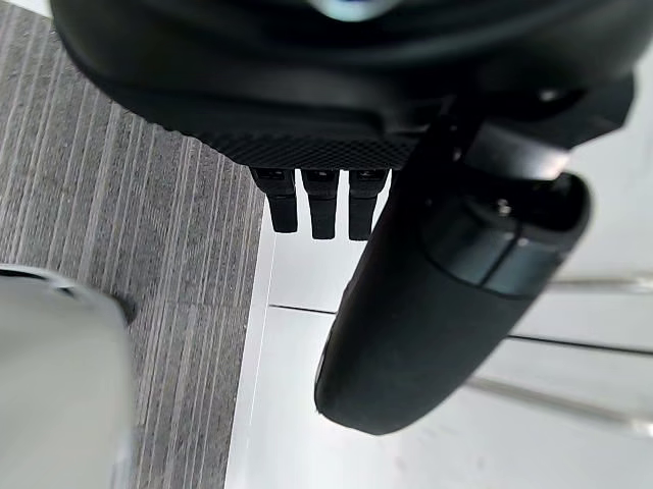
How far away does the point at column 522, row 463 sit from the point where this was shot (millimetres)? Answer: About 182 mm
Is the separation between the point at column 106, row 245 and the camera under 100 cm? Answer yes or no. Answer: Yes
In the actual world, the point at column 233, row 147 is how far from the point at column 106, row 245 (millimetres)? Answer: About 585 mm
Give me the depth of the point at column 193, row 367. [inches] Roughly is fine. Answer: About 23 in
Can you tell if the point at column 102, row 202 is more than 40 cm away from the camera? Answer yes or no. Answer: Yes
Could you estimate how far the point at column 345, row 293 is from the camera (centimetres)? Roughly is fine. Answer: About 7 cm
